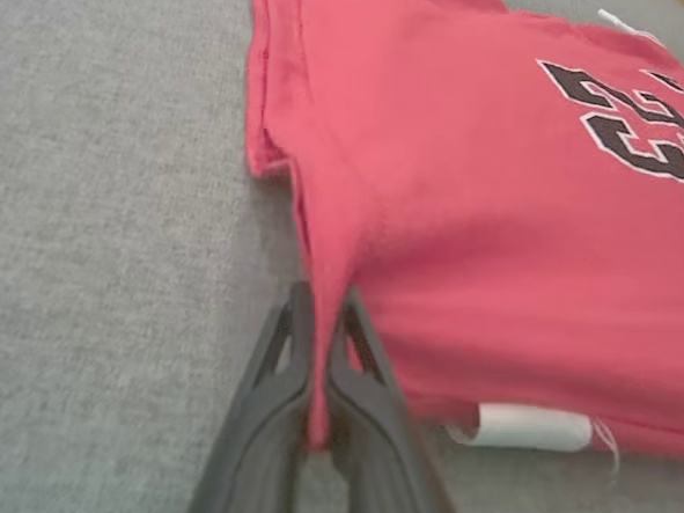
What distance separates the point at (426, 176) from the camera in cm? Answer in JSON.
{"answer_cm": 16.1}
Of the two, the point at (608, 176) and the point at (175, 478), which is closest to the camera? Answer in JSON.
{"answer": "point at (175, 478)"}
depth from camera for the point at (442, 63)
I need it in cm. Answer in JSON.
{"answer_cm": 23.4}
